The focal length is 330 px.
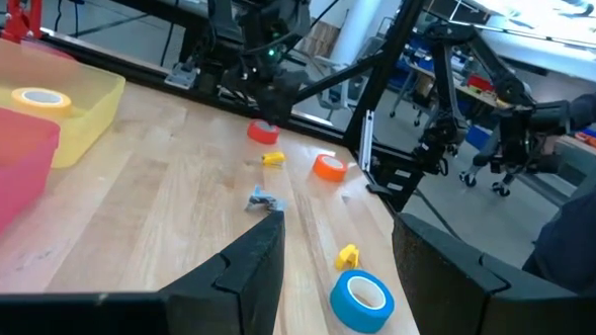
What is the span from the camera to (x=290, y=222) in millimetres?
446

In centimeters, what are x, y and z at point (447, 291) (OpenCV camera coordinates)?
(3.3, 2.7, 7.1)

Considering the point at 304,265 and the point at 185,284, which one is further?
the point at 304,265

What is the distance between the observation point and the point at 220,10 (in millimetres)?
659

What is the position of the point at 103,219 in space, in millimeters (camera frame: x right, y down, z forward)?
(-195, 52, 331)

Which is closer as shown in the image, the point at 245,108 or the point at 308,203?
the point at 308,203

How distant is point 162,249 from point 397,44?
630 millimetres

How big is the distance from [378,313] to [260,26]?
45.7 cm

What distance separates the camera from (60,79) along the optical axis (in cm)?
48.6

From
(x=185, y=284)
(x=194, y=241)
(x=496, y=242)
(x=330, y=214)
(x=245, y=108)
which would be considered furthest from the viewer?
(x=496, y=242)

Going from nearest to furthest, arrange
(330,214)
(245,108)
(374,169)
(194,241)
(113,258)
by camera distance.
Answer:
(113,258)
(194,241)
(330,214)
(245,108)
(374,169)

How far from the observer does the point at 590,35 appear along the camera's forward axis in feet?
14.048

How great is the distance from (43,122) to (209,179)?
7.88 inches

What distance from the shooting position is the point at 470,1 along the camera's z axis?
4768 millimetres

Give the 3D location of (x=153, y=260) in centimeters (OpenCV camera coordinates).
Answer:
(-13.5, 8.7, 30.9)

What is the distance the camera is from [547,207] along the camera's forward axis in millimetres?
3756

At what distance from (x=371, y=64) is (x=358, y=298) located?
0.551 meters

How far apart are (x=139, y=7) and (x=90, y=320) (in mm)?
1099

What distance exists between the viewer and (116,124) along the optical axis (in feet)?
1.640

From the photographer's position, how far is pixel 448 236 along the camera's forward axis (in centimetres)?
8.4

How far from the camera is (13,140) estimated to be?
0.320m

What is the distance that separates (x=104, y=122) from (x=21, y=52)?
156 mm
